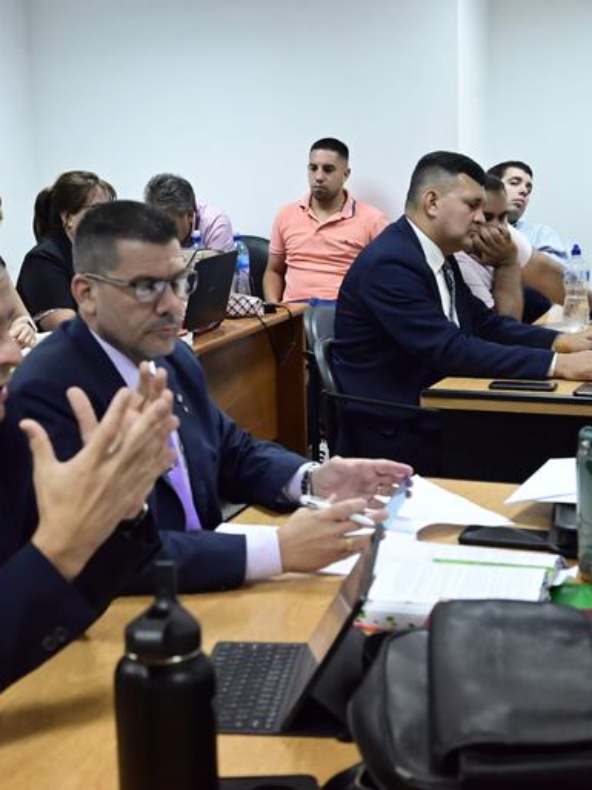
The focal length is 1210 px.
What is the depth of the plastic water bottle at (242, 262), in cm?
571.5
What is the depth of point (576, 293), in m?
4.29
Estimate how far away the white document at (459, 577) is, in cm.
169.4
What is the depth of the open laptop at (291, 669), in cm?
138.7
